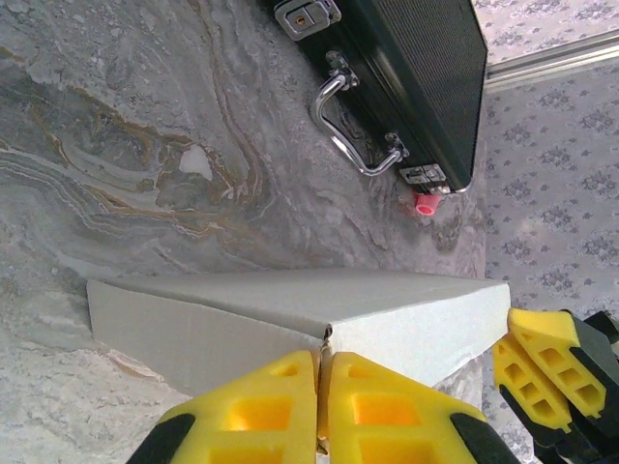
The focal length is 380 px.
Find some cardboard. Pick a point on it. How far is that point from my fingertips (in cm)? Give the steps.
Where the fingertips would meet: at (319, 375), depth ≈ 9.3 cm
Cardboard: at (205, 329), depth ≈ 11.9 cm
Forward = object depth − fingertip depth = 11.9 − 9.3 = 2.6 cm
Right of the fingertips ≈ -3.5 cm
Down from the fingertips ≈ -0.5 cm
Total distance = √(forward² + right² + down²) = √(2.6² + (-3.5)² + (-0.5)²) = 4.4 cm
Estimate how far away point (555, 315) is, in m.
0.228
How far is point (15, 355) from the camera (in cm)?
14.8
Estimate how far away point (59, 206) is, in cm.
16.1
